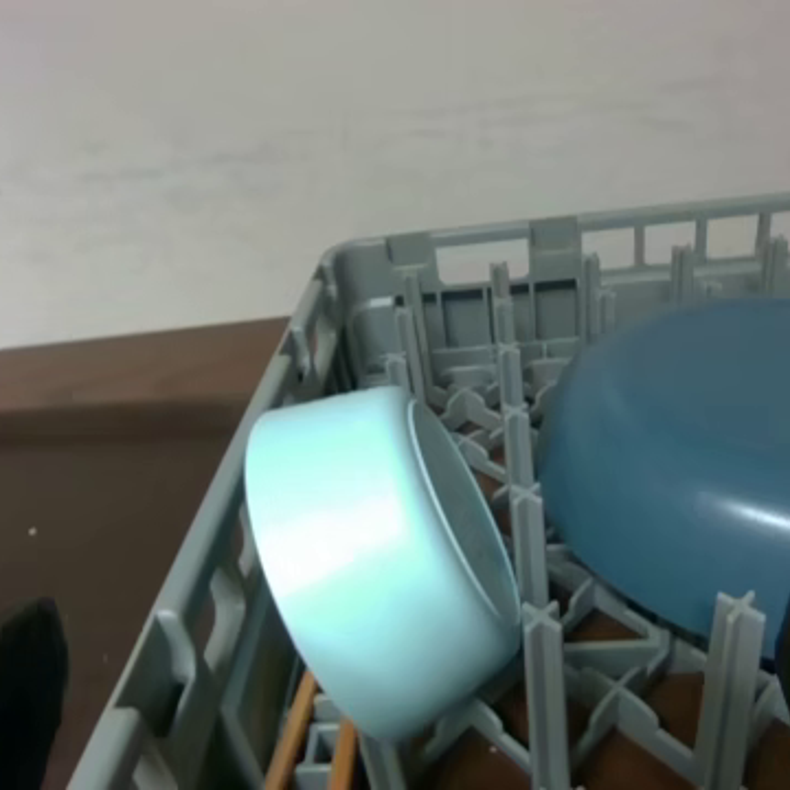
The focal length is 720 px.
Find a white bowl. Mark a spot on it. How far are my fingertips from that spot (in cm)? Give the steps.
Where the fingertips would meet: pixel (415, 652), depth ≈ 9.5 cm
White bowl: pixel (387, 569), depth ≈ 19.0 cm
Forward = object depth - fingertip depth = 19.0 - 9.5 = 9.5 cm
Right of the fingertips ≈ -0.8 cm
Down from the fingertips ≈ 1.3 cm
Total distance = √(forward² + right² + down²) = √(9.5² + (-0.8)² + 1.3²) = 9.6 cm
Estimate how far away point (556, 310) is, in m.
0.485
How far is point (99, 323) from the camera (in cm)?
64.6
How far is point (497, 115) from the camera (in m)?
0.551
